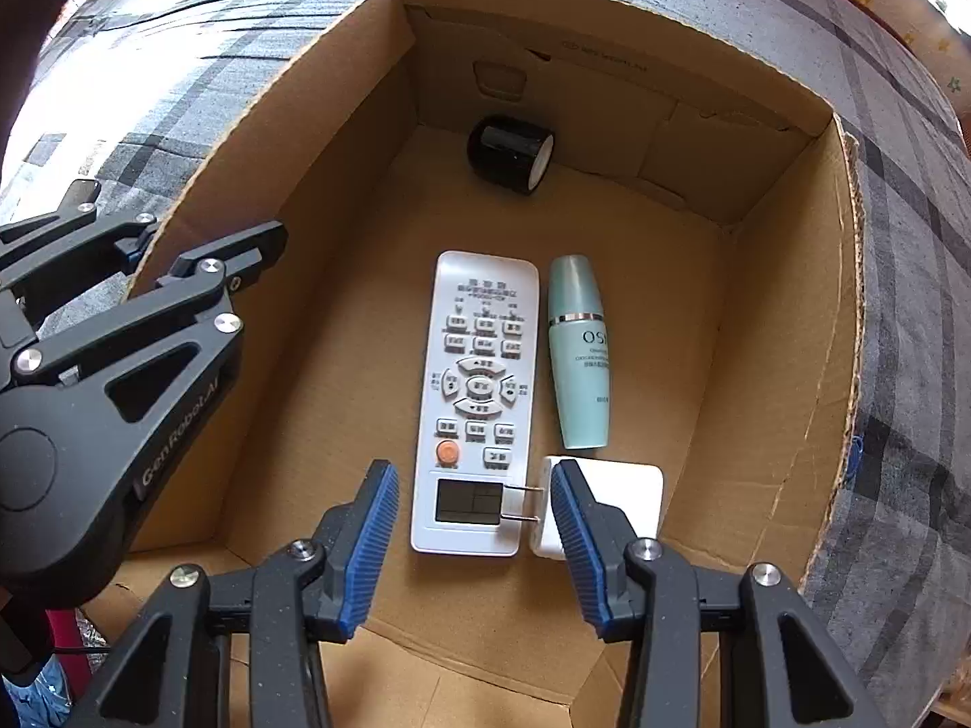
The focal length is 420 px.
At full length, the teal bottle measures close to 8.7 centimetres.
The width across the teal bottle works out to 2.5 centimetres.
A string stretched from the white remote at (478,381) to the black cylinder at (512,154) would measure 11.6 centimetres.
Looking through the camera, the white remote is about 17.4 centimetres away.
